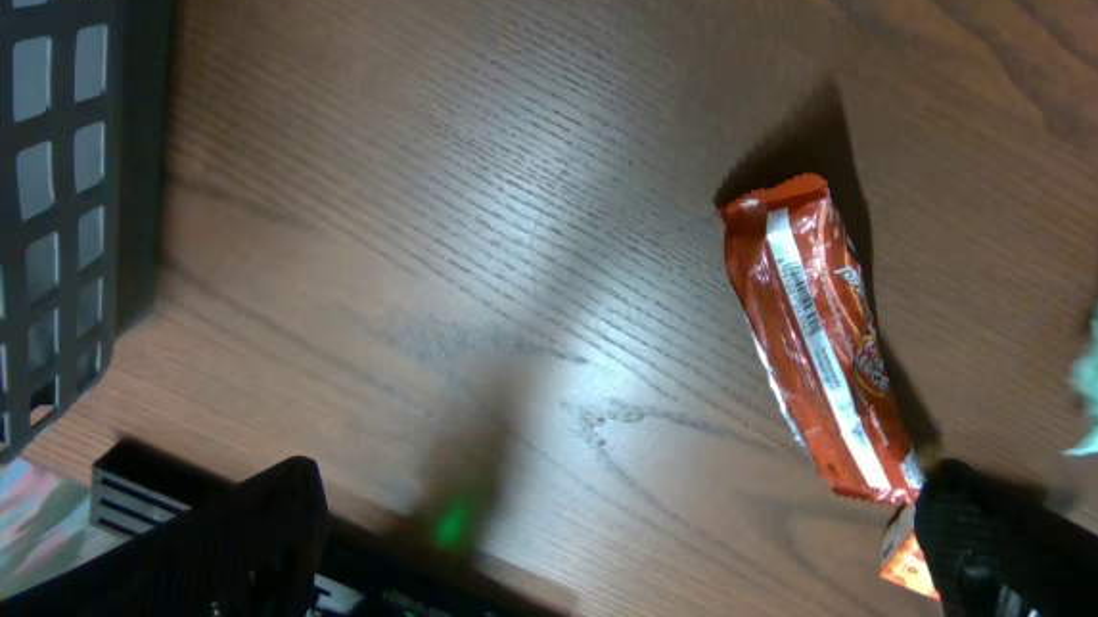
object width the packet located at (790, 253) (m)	0.046
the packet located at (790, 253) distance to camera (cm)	23.4
